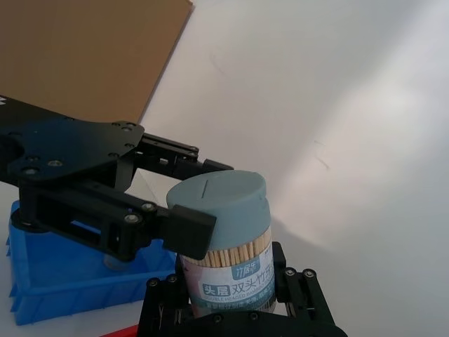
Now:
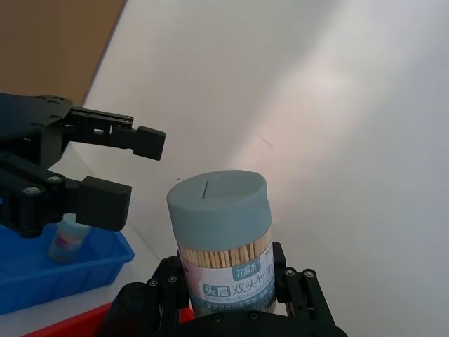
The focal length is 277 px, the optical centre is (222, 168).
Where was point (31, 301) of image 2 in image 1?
[87, 306]
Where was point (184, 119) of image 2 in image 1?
[237, 136]
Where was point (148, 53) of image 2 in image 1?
[204, 71]
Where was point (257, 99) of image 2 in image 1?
[314, 118]
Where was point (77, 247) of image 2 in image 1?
hidden
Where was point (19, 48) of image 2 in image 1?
[91, 69]
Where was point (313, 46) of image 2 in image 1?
[379, 64]
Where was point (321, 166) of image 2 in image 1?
[386, 193]
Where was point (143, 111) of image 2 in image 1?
[197, 127]
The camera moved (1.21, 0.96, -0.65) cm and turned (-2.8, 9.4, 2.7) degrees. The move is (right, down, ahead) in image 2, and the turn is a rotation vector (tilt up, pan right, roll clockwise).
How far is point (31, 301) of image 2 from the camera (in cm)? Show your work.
In image 1: (87, 306)
Lens distortion: small
With the camera's turn undone = (87, 306) rotated by (2.8, -9.4, -2.7) degrees = (37, 310)
Parallax in y = 310 − 301 = 9 px, too small to triangulate
Depth by eye ≈ 37.9 cm
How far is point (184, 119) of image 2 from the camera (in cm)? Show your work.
In image 1: (237, 136)
Lens distortion: small
With the camera's turn undone = (237, 136) rotated by (2.8, -9.4, -2.7) degrees = (189, 122)
Parallax in x = 189 − 184 = 5 px, too small to triangulate
Depth by eye ≈ 60.7 cm
